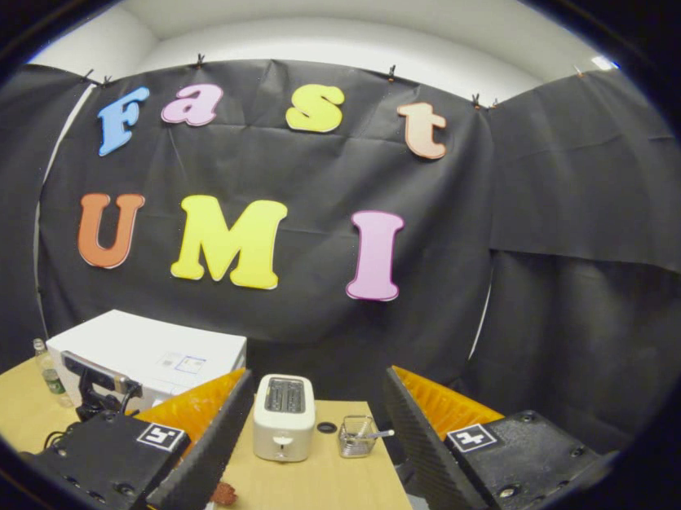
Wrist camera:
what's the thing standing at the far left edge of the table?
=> a clear bottle
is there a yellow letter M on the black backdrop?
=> Yes, a yellow M is on the backdrop.
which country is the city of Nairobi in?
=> Kenya
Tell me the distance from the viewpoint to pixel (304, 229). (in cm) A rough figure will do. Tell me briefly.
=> Approximately 81 cm.
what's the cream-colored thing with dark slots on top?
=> a toaster
